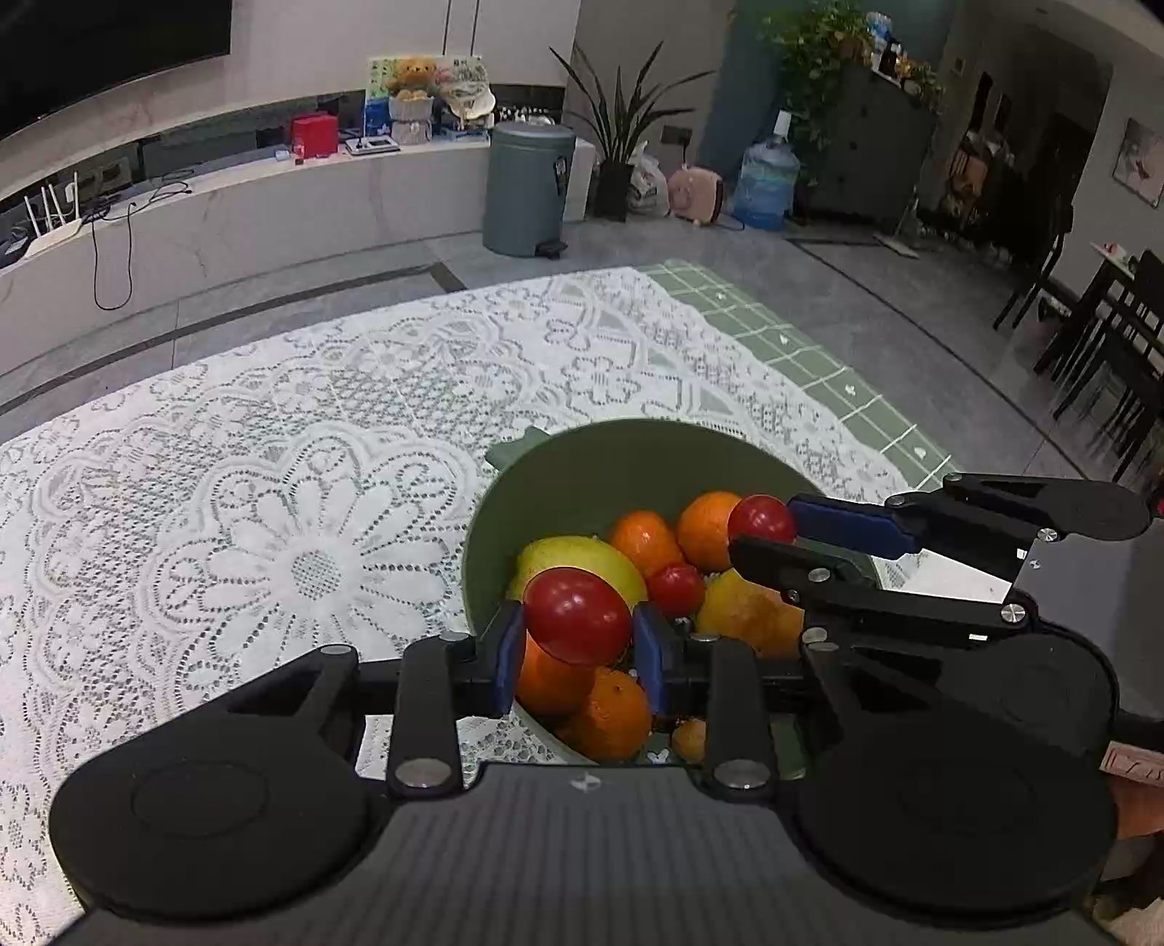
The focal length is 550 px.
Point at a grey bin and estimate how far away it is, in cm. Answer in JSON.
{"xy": [531, 159], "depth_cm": 133.2}
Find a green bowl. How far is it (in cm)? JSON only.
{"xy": [575, 481], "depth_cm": 28.4}
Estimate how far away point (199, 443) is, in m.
0.33
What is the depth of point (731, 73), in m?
1.87
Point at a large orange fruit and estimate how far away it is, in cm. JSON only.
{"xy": [612, 724], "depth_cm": 21.5}
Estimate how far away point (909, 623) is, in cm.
12.3
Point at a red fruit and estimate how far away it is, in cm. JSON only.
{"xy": [575, 615], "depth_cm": 14.5}
